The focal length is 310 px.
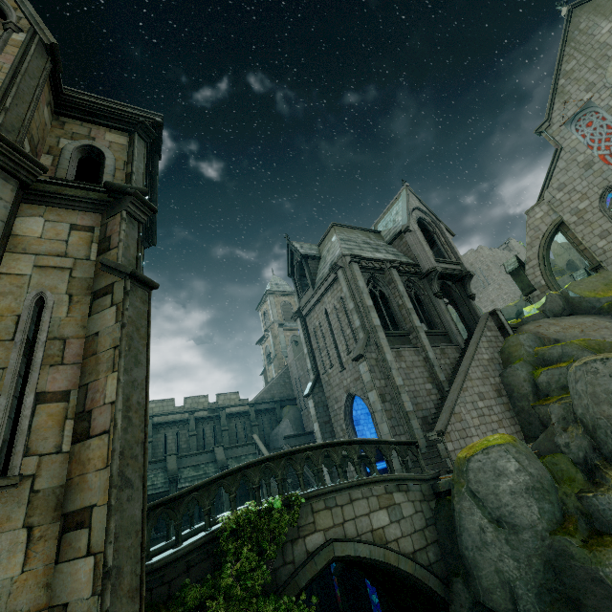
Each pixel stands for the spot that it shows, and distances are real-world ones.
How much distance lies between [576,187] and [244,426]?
1317 inches

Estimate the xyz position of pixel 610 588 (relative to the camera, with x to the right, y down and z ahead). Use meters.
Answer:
(6.61, 6.13, 6.64)

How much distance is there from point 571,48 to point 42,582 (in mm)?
36656

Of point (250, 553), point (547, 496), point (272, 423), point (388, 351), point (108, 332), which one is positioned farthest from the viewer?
point (272, 423)

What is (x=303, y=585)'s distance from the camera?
750cm

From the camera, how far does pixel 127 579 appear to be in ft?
12.5

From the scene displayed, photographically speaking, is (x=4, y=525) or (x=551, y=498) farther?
(x=551, y=498)

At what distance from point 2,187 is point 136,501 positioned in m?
6.05

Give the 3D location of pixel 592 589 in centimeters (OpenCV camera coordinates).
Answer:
(649, 642, 693)

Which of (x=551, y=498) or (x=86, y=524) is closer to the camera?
(x=86, y=524)

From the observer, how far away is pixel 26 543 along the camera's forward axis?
3924mm

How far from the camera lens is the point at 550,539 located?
7750mm

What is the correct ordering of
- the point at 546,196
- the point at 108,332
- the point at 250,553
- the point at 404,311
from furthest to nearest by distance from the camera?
the point at 546,196 → the point at 404,311 → the point at 250,553 → the point at 108,332

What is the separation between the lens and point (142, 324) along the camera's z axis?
5.63 m

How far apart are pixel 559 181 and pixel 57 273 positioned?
30.2 metres

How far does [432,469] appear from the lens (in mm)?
12586

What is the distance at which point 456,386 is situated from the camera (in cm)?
1439

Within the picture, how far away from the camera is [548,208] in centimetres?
2312

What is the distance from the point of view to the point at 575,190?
21.8 m

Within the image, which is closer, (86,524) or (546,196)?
(86,524)

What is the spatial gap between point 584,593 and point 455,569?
295 centimetres

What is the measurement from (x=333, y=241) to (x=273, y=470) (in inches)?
708

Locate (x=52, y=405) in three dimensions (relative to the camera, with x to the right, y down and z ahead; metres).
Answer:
(-3.96, 1.56, 4.77)
